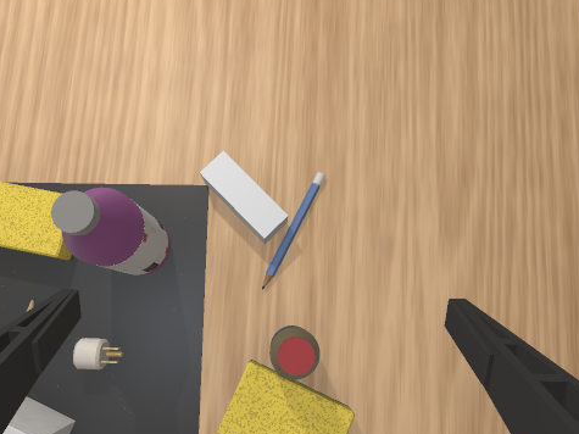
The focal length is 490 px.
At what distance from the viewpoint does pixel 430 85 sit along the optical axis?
0.562 meters

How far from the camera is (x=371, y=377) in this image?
19.70 inches

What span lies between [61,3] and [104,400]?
45.2 centimetres

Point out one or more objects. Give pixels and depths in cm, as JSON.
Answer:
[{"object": "pencil", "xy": [294, 228], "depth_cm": 51.7}, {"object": "block", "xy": [244, 196], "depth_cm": 48.8}, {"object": "plug", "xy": [93, 354], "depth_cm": 46.0}, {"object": "sponge", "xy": [287, 423], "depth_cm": 46.1}, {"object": "bottle", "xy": [294, 352], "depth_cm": 40.3}]

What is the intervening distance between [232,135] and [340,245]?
0.169m

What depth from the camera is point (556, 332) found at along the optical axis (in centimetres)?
51.5

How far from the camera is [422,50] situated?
570 millimetres

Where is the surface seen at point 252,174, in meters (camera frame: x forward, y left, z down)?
(0.536, 0.040, -0.046)

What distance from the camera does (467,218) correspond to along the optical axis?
534mm

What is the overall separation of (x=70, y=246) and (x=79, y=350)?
5.35 inches

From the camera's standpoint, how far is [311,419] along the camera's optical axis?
0.462 meters

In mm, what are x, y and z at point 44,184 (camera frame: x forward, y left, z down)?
(526, 268, -35)

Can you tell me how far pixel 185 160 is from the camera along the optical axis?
0.537 meters

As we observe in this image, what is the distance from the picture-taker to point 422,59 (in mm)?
568

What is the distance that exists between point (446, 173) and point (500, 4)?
216 millimetres
